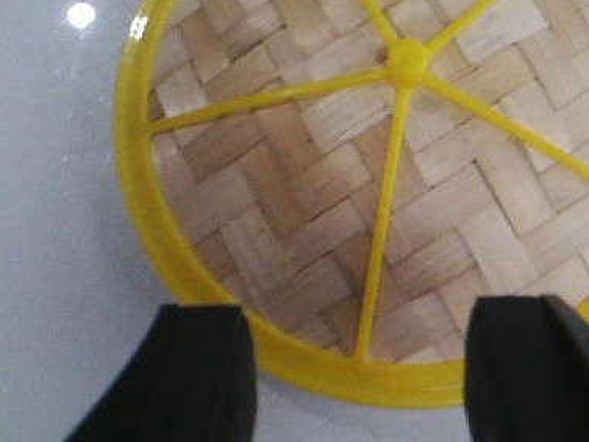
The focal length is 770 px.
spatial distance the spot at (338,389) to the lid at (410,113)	9.7 cm
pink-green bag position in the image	not in frame
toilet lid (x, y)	not in this picture
